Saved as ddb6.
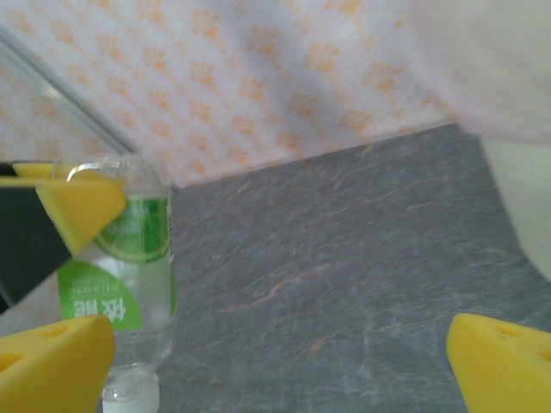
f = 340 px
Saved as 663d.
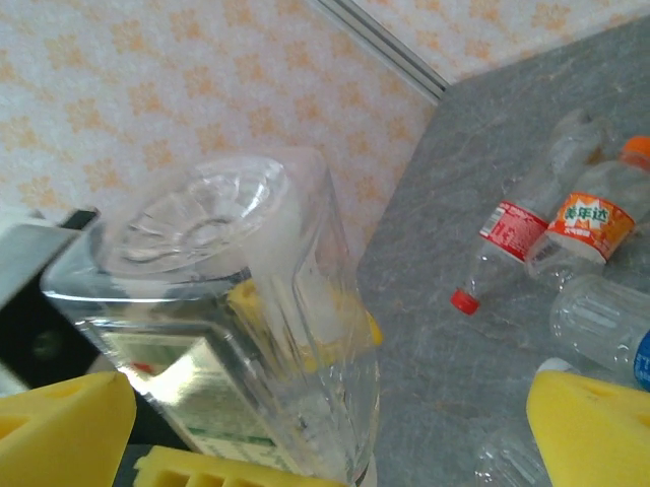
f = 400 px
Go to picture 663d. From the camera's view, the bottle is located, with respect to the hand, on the right.
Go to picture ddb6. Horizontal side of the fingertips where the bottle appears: left
